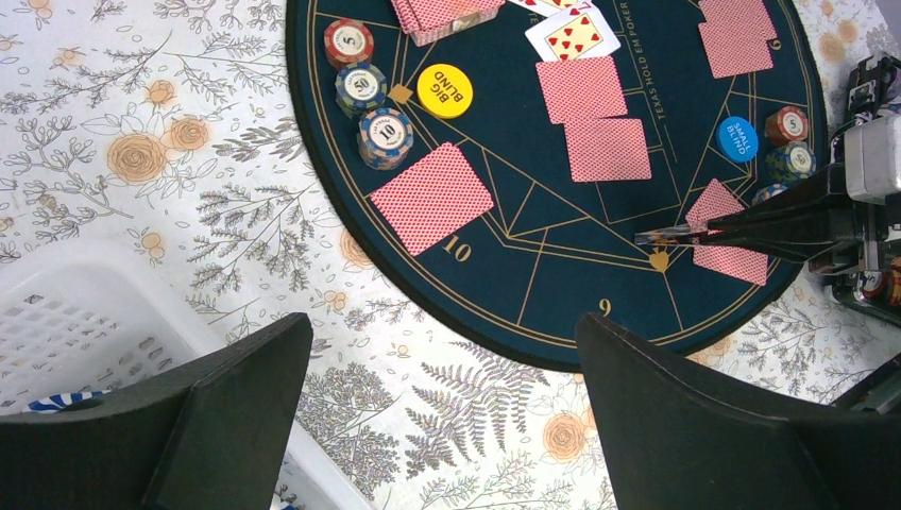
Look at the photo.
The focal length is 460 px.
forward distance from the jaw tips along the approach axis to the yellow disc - 11.7 in
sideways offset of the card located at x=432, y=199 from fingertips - Left: 0.6 in
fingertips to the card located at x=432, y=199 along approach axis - 8.3 in
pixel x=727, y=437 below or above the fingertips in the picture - Below
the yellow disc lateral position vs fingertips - Left: 0.3 in
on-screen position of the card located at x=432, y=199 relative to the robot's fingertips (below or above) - Above
